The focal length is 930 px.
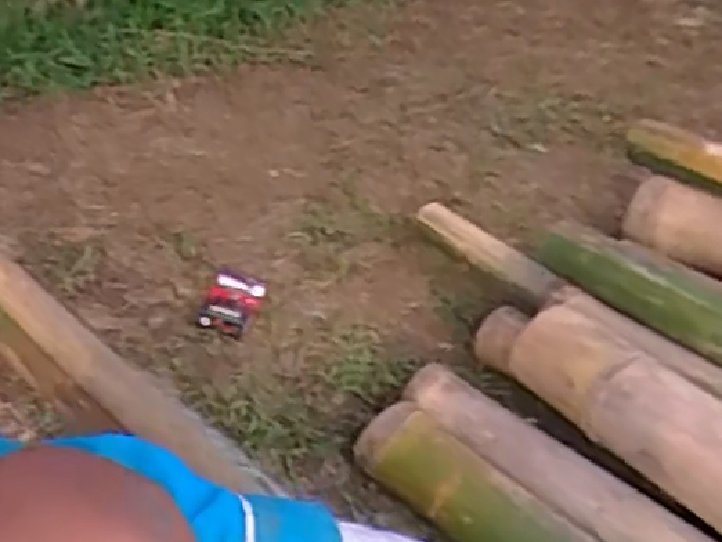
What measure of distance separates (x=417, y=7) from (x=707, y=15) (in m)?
0.629

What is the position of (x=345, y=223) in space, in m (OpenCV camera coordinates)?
(-0.027, -0.068, 1.358)

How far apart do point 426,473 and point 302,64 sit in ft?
3.677

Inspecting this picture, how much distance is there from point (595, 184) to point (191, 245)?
662 mm

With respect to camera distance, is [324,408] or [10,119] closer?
[324,408]

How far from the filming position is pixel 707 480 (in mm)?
805

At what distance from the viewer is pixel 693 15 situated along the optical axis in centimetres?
220.5

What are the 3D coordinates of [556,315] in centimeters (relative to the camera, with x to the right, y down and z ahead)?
(18.5, 4.5, 93.6)

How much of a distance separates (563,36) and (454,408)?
1.312 meters

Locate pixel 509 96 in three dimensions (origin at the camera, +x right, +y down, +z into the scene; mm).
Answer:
(266, -321, 1797)

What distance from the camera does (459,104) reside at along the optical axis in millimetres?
1708

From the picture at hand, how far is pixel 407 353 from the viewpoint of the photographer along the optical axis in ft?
3.699

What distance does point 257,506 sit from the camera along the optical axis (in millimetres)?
504

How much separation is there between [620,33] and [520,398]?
48.78 inches

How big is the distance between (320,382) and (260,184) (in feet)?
1.526

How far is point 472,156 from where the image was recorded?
1532 mm

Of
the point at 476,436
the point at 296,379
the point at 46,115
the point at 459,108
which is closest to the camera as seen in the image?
the point at 476,436

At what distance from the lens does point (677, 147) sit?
4.027 feet

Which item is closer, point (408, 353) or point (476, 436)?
point (476, 436)

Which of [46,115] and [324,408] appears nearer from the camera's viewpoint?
[324,408]

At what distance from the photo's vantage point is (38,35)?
5.794 ft

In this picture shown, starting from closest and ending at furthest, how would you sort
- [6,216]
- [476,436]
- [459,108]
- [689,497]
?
[689,497] → [476,436] → [6,216] → [459,108]

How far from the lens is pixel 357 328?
1.142 meters
